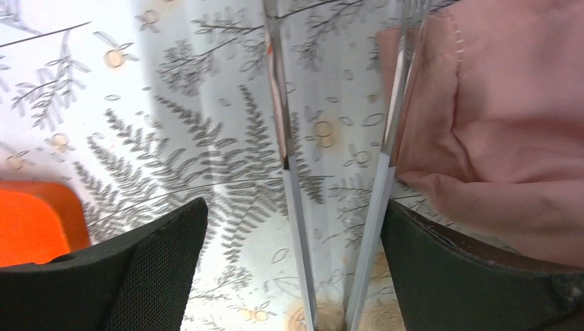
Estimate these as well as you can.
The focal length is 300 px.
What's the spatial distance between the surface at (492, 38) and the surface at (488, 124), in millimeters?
Straight line: 36 mm.

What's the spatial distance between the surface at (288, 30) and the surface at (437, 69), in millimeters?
Straight line: 68 mm.

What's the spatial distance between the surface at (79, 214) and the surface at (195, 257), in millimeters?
Straight line: 88 mm.

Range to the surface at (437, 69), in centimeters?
Looks like 13 cm.

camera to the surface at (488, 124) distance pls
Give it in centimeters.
Close to 13 cm.

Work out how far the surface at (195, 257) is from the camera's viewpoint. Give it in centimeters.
13 cm.

